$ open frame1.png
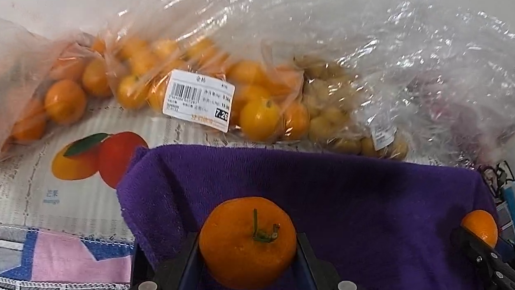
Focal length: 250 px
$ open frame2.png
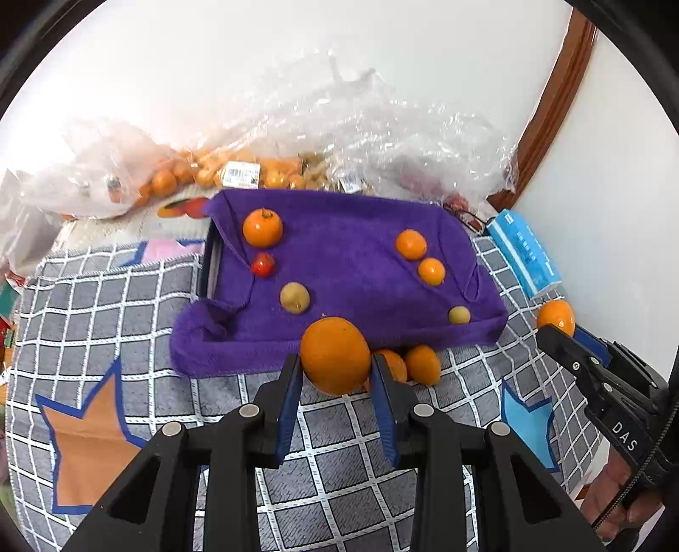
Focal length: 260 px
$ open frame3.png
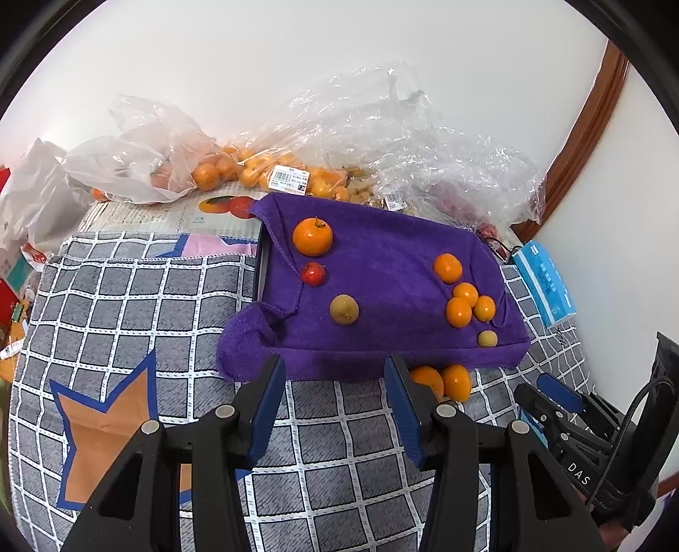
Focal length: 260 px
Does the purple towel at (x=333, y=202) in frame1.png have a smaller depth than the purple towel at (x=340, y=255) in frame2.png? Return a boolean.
true
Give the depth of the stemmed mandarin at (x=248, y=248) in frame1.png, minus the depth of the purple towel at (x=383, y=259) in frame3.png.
-22.7 centimetres
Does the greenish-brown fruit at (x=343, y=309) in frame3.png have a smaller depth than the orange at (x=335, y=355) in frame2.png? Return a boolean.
false
